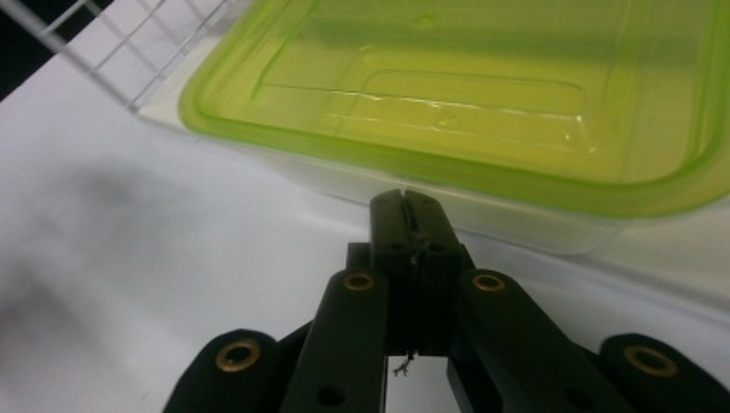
> What distance separates the lime-green lid at pixel (482, 95) from the camera? A rough figure will do.
approximately 16 cm
> Please give distance of point (591, 59) from the lime-green lid at pixel (482, 95). A rough figure will do.
approximately 4 cm
> distance camera point (577, 133)
A rough figure will do.
approximately 13 cm
> Which has more distance from the camera: point (379, 33) or point (114, 57)?
point (114, 57)
